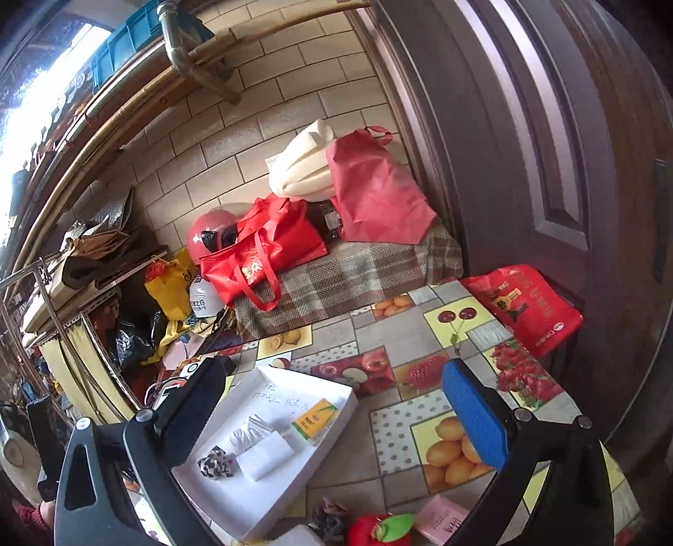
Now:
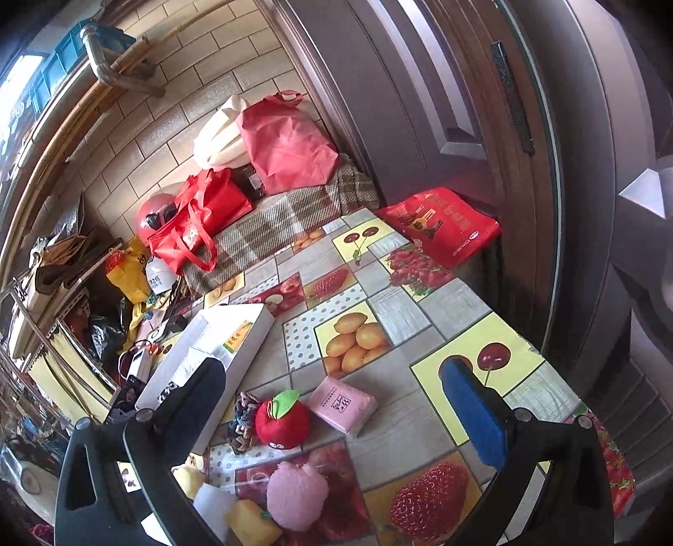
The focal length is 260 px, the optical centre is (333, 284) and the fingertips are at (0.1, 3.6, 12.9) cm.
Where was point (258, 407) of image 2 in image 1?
[355, 523]
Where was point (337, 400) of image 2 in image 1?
[451, 523]
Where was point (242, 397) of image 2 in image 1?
[325, 502]
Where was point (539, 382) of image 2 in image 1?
out of view
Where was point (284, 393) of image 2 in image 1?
[396, 518]
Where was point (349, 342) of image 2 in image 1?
[454, 451]
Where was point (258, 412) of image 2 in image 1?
[356, 530]
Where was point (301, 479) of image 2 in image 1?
out of view
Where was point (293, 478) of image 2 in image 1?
out of view
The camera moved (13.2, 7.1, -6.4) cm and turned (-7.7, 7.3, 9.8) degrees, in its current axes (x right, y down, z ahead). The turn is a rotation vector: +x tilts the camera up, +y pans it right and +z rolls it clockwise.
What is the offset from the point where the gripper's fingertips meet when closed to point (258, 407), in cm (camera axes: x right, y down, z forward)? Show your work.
Match in image 1: (355, 523)
Lens distortion: too large to triangulate
Depth by eye ≈ 31.6 cm
Right of the camera ≈ -10.2 cm
Down from the camera ≈ 16.8 cm
From the fingertips = (right, down, depth) - fingertips = (-10.2, 16.8, 31.6) - (0.1, 3.6, 12.9) = (-10.3, 13.2, 18.7) cm
Between the fingers? no
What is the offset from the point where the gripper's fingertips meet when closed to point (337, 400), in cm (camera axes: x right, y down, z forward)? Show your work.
Match in image 1: (451, 523)
Lens distortion: too large to triangulate
Depth by eye ≈ 26.9 cm
Right of the camera ≈ 0.4 cm
Down from the camera ≈ 12.9 cm
From the fingertips = (right, down, depth) - fingertips = (0.4, 12.9, 26.9) - (0.1, 3.6, 12.9) = (0.3, 9.3, 14.0) cm
Between the fingers? no
